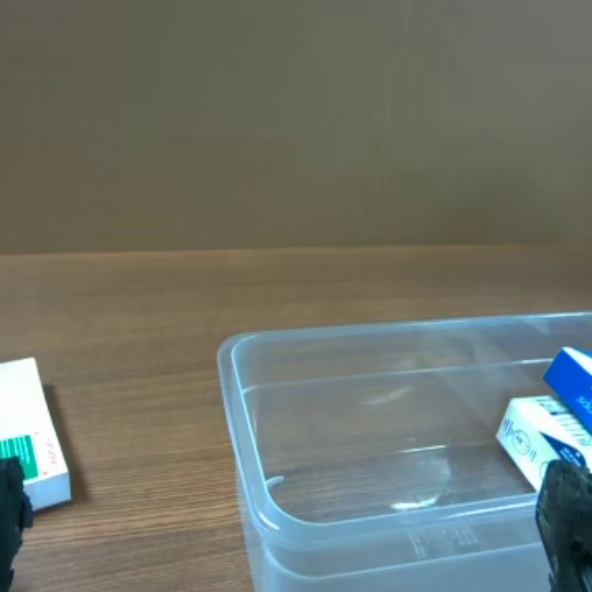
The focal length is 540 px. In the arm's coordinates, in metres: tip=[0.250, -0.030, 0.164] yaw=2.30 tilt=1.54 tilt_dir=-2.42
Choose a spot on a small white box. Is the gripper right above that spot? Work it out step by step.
Small white box: at (5, 416)
Where the gripper would land: below the picture
Offset right in the picture: about -0.157 m
Offset up in the picture: about 0.180 m
Picture right, in the arm's axes = (cos(yaw), sin(yaw)) = (cos(2.30), sin(2.30)) = (-0.666, 0.746)
Picture up, in the arm's axes = (-sin(yaw), cos(yaw)) = (-0.746, -0.666)
Move = offset right * picture right + offset up * picture up = -0.157 * (-0.666, 0.746) + 0.180 * (-0.746, -0.666) = (-0.030, -0.237) m
Target = tip + move = (0.250, -0.030) + (-0.030, -0.237) = (0.220, -0.267) m
Distance to move = sqrt((-0.030)^2 + (-0.237)^2) = 0.239 m
Lined up (within 0.02 m)? 0.239 >= 0.02, so no
